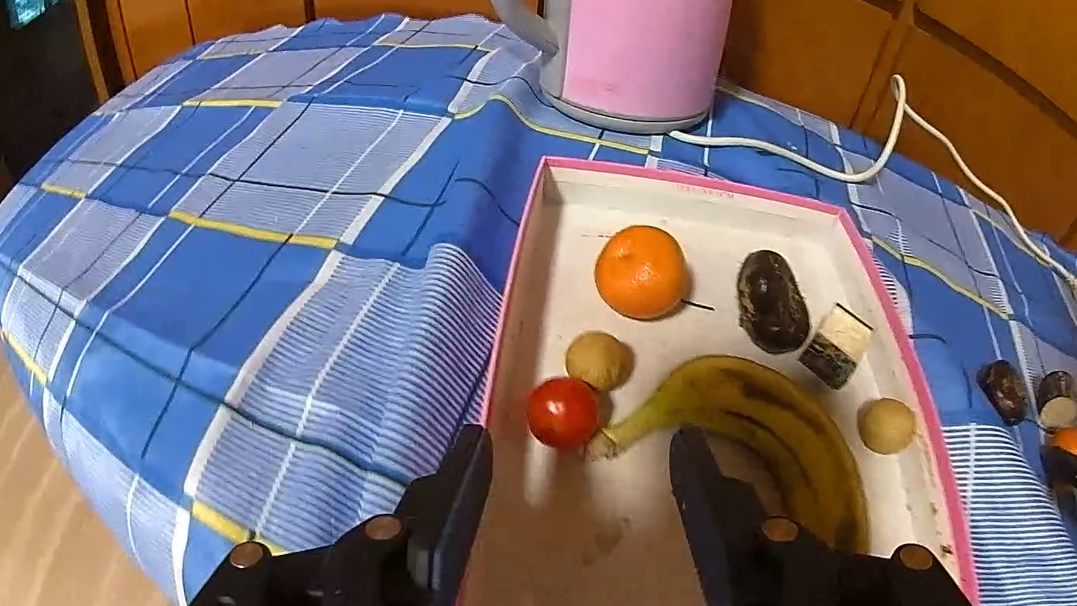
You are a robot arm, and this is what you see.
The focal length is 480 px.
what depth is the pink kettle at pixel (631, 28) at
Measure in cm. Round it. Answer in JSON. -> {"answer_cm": 28}
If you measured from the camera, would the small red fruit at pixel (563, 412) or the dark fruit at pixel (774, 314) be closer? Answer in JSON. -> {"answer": "small red fruit"}
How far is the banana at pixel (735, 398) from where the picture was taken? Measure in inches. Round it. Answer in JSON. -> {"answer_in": 7}
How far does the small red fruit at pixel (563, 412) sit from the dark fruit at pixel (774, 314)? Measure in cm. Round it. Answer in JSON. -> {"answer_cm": 10}
